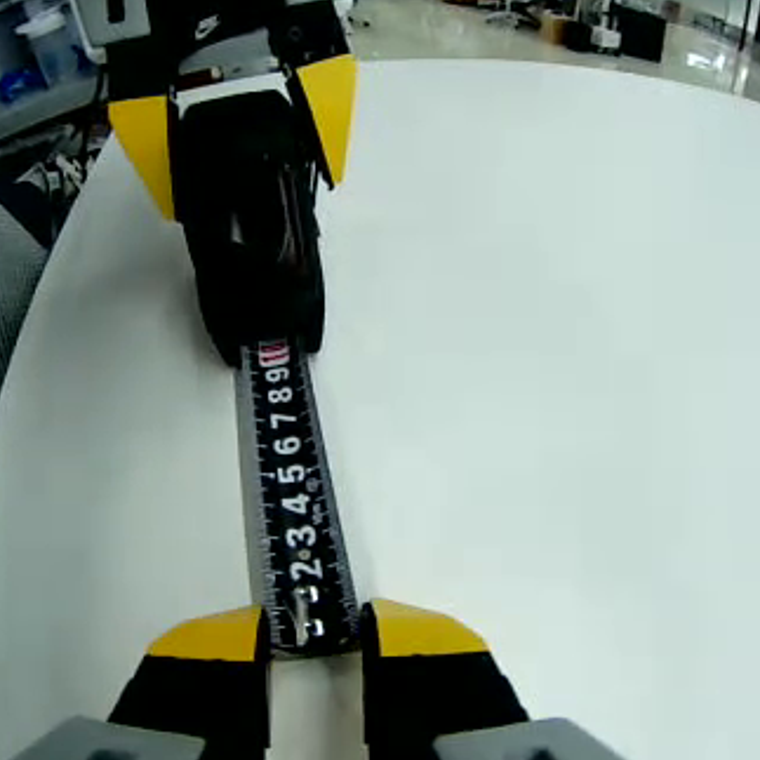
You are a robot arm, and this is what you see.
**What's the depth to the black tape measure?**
11.4 centimeters from the camera.

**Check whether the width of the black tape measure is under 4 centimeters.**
yes

